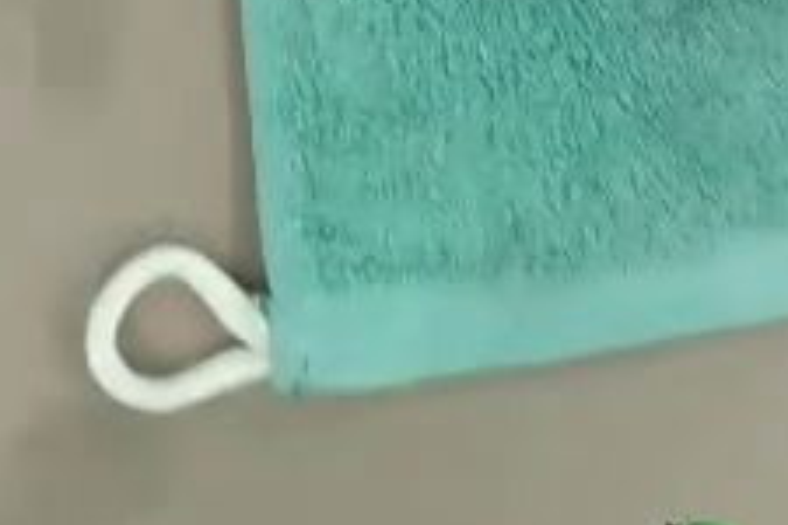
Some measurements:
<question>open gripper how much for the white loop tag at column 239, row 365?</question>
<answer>Around 3.0 cm</answer>
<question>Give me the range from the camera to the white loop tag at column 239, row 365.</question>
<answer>Around 21.0 cm</answer>
